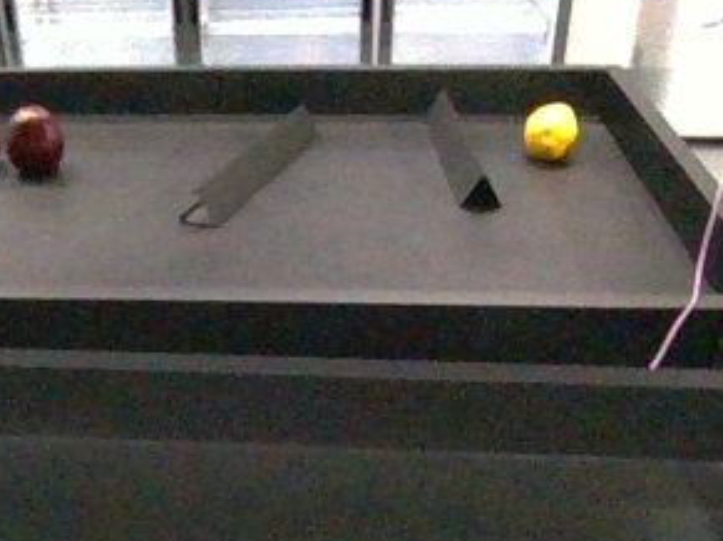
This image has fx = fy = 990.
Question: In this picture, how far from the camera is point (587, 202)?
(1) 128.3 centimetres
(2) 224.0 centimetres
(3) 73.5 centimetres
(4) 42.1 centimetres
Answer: 1

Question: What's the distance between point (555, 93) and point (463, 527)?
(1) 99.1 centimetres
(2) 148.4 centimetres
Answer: 1

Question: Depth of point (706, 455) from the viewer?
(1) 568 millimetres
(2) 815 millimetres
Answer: 2

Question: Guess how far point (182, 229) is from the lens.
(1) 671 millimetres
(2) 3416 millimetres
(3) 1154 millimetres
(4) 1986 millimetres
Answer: 3

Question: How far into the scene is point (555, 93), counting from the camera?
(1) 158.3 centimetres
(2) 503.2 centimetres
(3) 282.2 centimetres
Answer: 1

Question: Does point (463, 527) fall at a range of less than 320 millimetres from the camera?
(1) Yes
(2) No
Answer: 2

